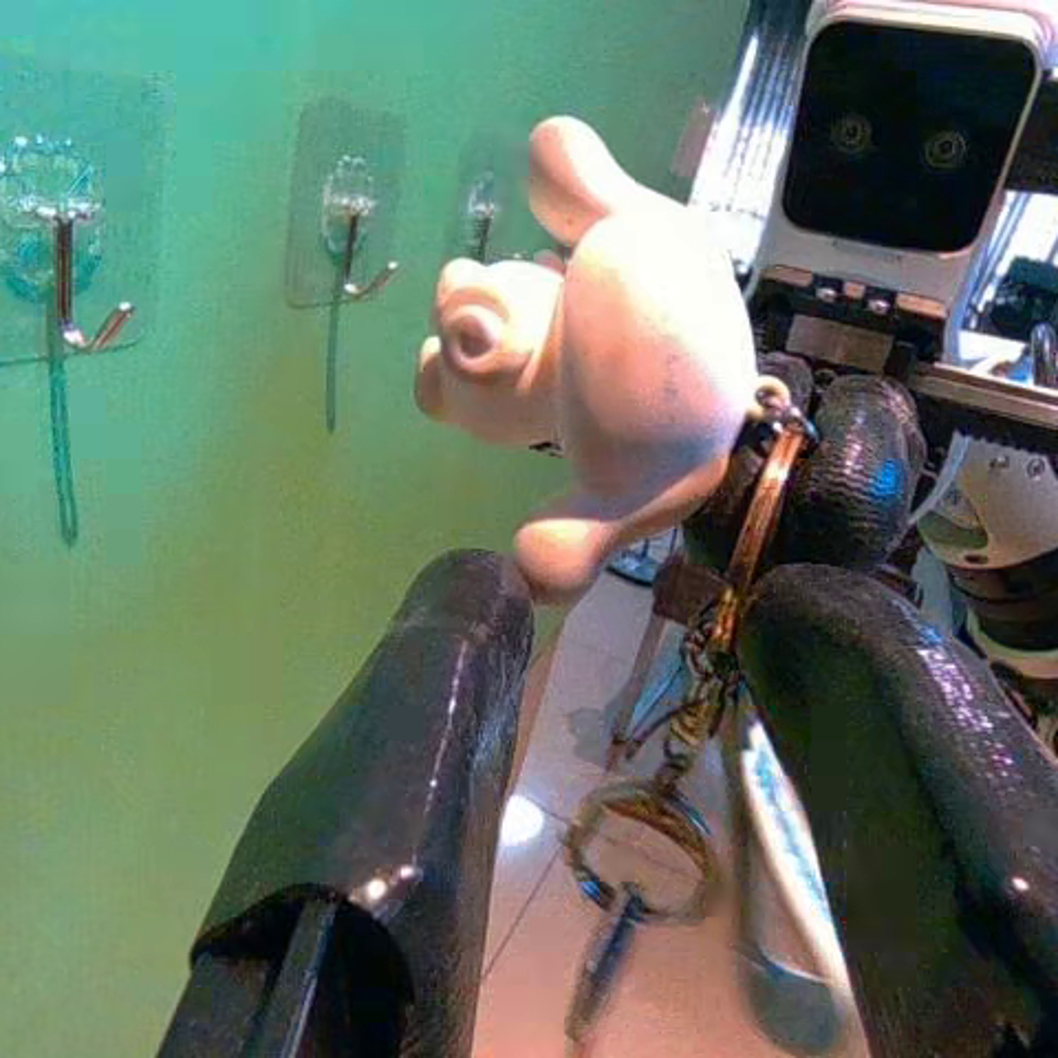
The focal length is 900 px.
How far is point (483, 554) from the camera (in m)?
0.101
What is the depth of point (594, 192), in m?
0.105
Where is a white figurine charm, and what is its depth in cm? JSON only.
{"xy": [616, 353], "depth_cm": 9.6}
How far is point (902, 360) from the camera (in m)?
0.166
